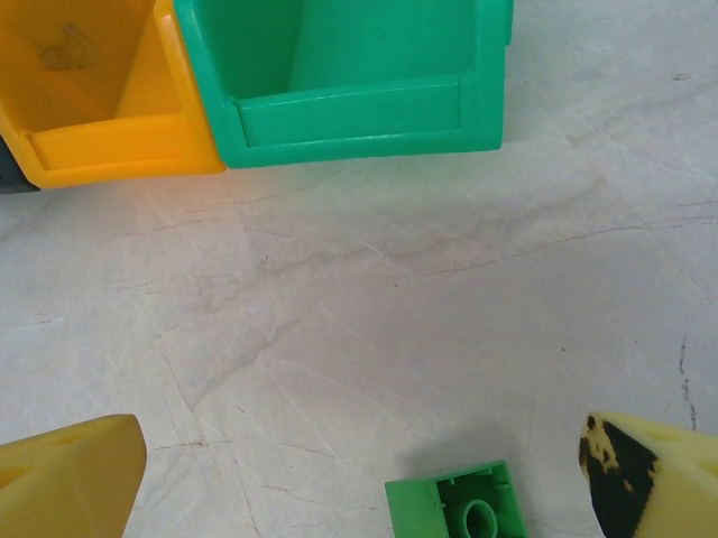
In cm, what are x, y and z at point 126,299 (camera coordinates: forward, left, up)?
(23.1, 12.0, -1.5)

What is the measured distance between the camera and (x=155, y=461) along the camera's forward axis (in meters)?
0.195

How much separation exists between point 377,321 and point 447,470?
0.062 meters

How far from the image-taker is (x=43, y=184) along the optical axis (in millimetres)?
235

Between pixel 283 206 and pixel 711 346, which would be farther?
pixel 283 206

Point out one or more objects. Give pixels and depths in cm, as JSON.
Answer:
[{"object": "green bin", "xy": [359, 112], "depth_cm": 17.3}, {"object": "green brick", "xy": [454, 519], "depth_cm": 13.5}]

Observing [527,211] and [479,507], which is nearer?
[479,507]

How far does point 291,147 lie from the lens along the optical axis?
0.611ft

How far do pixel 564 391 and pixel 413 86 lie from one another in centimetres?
12.4

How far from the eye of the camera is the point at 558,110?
19.2 centimetres

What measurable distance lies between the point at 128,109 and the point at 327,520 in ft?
0.856

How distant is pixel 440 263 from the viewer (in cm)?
18.5

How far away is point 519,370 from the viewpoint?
162 millimetres

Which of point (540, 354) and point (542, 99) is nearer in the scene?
point (540, 354)

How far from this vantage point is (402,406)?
171 mm

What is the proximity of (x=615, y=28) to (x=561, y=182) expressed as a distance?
0.265ft

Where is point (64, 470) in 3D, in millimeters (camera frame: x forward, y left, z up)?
(70, 46, -32)

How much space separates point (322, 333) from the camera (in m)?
0.191
